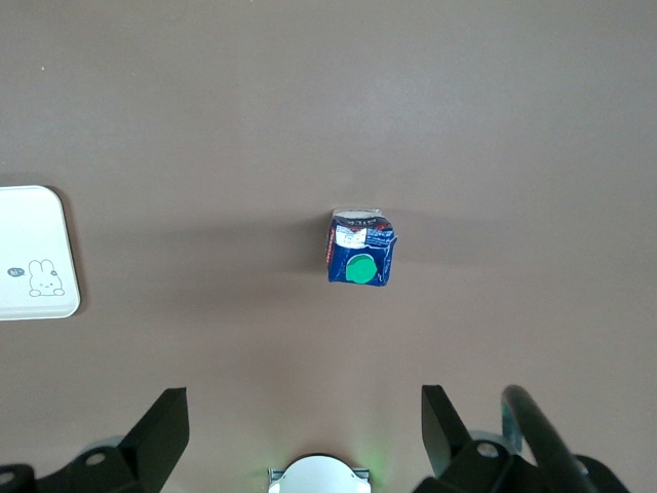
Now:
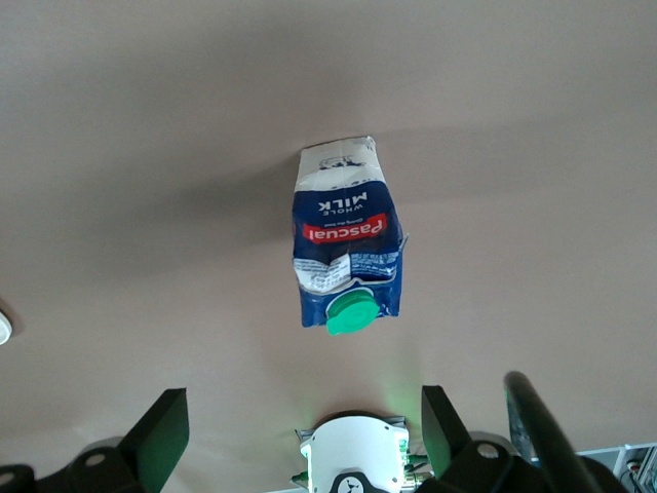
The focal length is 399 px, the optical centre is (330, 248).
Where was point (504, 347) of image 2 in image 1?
[459, 406]
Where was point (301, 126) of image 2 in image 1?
[337, 195]
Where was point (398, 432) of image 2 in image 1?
[362, 484]
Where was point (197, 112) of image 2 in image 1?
[277, 174]
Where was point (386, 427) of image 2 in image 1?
[352, 475]
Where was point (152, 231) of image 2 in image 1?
[218, 247]
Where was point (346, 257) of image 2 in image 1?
[364, 229]
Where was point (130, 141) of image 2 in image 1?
[229, 182]
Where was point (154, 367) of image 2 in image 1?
[169, 369]
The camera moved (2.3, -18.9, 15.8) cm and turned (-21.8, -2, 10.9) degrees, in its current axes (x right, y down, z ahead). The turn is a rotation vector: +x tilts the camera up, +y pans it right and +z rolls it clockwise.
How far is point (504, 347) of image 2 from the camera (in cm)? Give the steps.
Match in image 1: (459, 406)
Lens distortion: small
Without the rotation = (459, 406) rotated by (21.8, 2, -10.9) degrees = (479, 222)
Disparity in y = 222 − 347 = -125 px
Pixels from centre = 222 − 248 = -26 px
Depth = (focal length × move down − pixels from centre × move ahead) / disparity = (399 × (-18.9) − (-26) × 15.8) / (-125) = (-7541.1 − (-410.8)) / (-125) = -7130.3 / (-125) = 57.0 cm
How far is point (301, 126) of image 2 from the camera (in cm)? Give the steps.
Match in image 1: (337, 195)
Lens distortion: small
Without the rotation = (337, 195) rotated by (21.8, 2, -10.9) degrees = (325, 22)
Disparity in y = 22 − 126 = -104 px
Pixels from centre = 22 − 248 = -226 px
Depth = (focal length × move down − pixels from centre × move ahead) / disparity = (399 × (-18.9) − (-226) × 15.8) / (-104) = (-7541.1 − (-3570.8)) / (-104) = -3970.3 / (-104) = 38.2 cm
